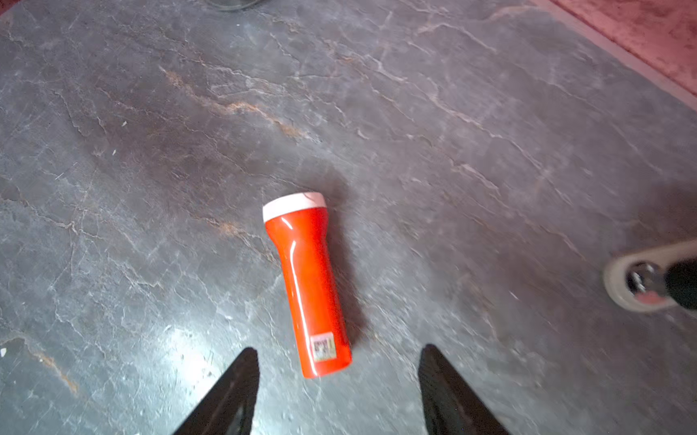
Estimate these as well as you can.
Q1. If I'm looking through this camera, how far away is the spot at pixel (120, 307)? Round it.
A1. 9 in.

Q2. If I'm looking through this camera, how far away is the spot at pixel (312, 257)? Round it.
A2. 8 in.

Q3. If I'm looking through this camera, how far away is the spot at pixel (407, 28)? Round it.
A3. 11 in.

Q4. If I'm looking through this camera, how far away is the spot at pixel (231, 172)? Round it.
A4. 10 in.

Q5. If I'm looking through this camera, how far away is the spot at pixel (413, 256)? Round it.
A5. 9 in.

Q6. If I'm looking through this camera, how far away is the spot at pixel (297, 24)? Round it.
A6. 11 in.

